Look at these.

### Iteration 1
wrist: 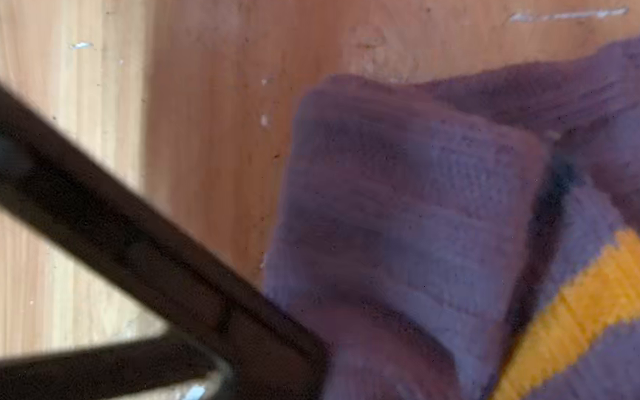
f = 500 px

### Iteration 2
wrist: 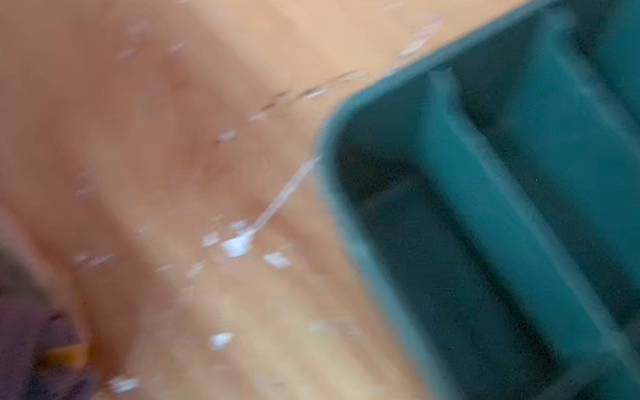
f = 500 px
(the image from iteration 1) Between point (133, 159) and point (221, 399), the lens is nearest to point (221, 399).
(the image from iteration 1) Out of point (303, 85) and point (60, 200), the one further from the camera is point (303, 85).
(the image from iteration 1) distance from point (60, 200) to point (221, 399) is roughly 3.1 centimetres
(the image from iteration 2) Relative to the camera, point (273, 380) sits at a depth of 23.0 centimetres.
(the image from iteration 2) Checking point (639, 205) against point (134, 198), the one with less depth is point (639, 205).
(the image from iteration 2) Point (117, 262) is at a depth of 25.4 centimetres.
